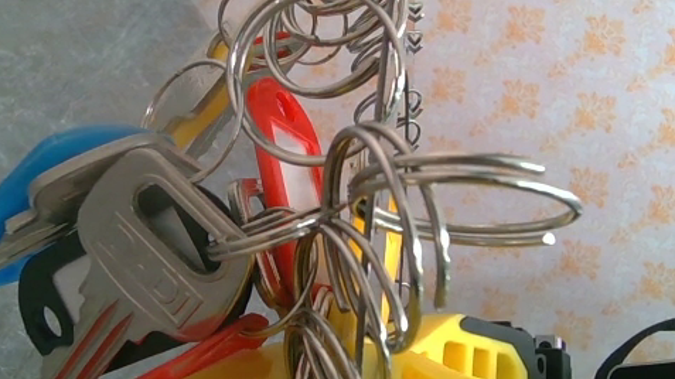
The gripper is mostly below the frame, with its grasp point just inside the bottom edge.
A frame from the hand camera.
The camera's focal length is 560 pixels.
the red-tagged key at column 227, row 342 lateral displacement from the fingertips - 1.7 centimetres to the left
